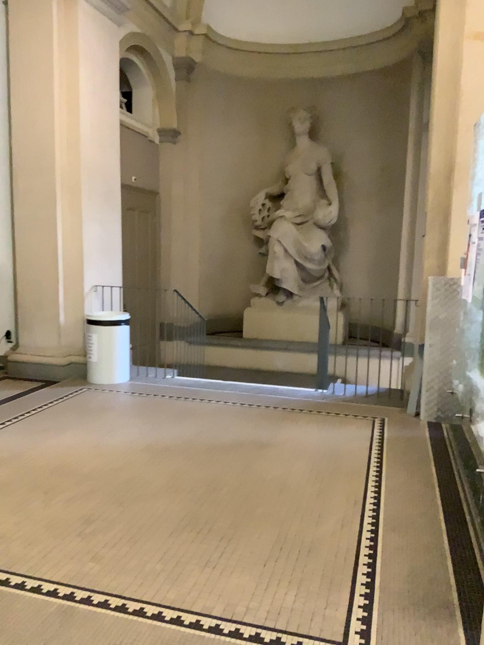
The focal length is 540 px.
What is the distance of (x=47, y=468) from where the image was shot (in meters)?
3.47

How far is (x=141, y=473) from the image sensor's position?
344 cm

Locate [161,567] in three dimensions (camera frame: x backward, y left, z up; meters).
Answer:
(-2.44, 0.37, -1.12)

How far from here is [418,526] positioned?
2.83 m

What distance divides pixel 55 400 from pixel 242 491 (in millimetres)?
2328

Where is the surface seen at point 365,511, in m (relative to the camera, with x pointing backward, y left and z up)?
(-3.00, -0.68, -1.06)

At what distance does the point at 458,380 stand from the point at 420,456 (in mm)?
934

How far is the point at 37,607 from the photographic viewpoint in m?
2.17

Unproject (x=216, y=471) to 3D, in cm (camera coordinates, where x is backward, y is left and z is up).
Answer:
(-351, 17, -98)

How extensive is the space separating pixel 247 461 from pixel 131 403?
5.37 feet

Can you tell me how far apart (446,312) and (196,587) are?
3.25 metres

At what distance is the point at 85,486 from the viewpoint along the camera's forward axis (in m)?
3.24

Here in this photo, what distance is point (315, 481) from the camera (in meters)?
3.39

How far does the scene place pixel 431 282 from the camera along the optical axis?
472cm

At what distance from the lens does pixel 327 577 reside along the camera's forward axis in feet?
7.85

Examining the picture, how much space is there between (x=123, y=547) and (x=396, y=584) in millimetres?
1268

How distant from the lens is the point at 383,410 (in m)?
4.95

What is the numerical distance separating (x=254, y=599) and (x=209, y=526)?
626mm
